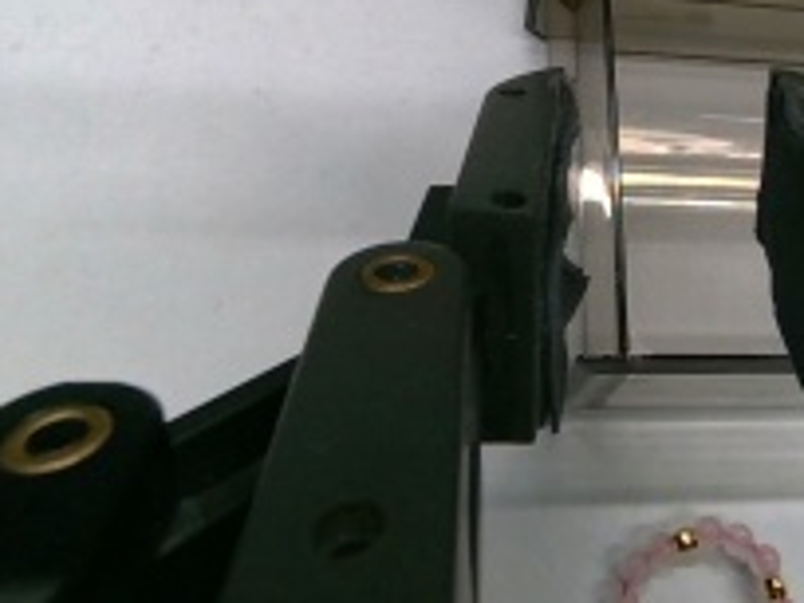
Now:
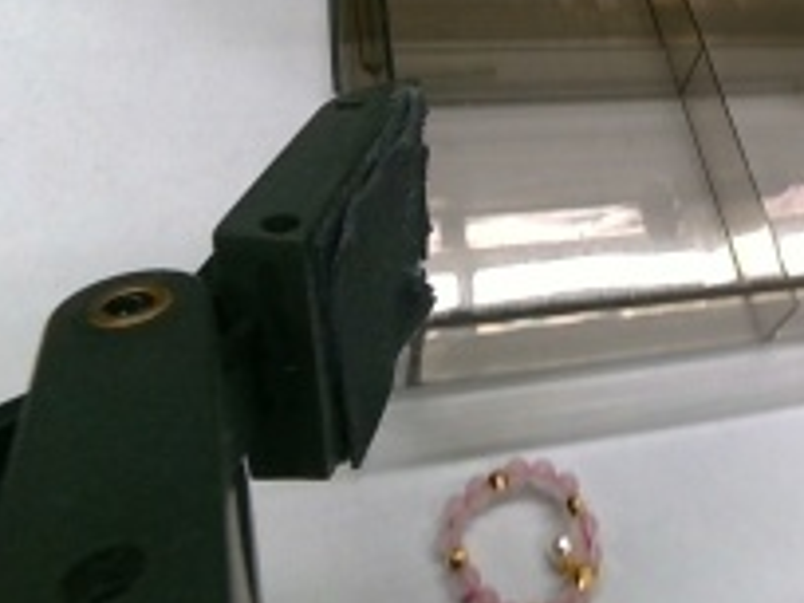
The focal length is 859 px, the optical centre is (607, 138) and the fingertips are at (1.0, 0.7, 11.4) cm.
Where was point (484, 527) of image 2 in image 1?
[662, 590]
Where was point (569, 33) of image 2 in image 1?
out of view
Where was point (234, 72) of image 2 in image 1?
out of view
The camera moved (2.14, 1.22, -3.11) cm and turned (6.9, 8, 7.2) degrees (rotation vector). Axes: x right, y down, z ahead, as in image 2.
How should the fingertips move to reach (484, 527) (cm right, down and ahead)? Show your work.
Same point in image 1: (662, 590)
Lens distortion: small
With the camera's turn undone = (662, 590) rotated by (-6.9, -8, -7.2) degrees = (609, 726)
Shift in y = 726 − 527 = 199 px
Pixels from centre = 726 − 138 = 588 px
Depth = (focal length × move down − pixels from centre × move ahead) ÷ shift = (859 × 1.22 − 588 × (-3.11)) ÷ 199 = (1047.98 − (-1828.68)) ÷ 199 = 2876.66 ÷ 199 = 14.5 cm
Right of the camera = (x − centre x) × depth ÷ focal length = (484 − 607) × 14.5 ÷ 859 = -2.1 cm
Down from the camera = (y − centre y) × depth ÷ focal length = (527 − 138) × 14.5 ÷ 859 = 6.6 cm
Offset = (right, down, depth) − fingertips = (-2.1, 6.6, 14.5) − (1.0, 0.7, 11.4) = (-3.1, 5.9, 3.1) cm
If I closed now, would that point be between the fingertips? no
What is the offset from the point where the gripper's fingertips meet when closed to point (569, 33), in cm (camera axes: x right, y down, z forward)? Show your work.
Same point in image 1: out of view, so can't triangulate
Estimated depth ≈ 19.4 cm
Right of the camera = (x − centre x) × depth ÷ focal length = (569 − 607) × 19.4 ÷ 859 = -0.9 cm
Down from the camera = (y − centre y) × depth ÷ focal length = (33 − 138) × 19.4 ÷ 859 = -2.4 cm
Offset = (right, down, depth) − fingertips = (-0.9, -2.4, 19.4) − (1.0, 0.7, 11.4) = (-1.9, -3.1, 8.0) cm
If I closed now, would that point be between the fingertips? no
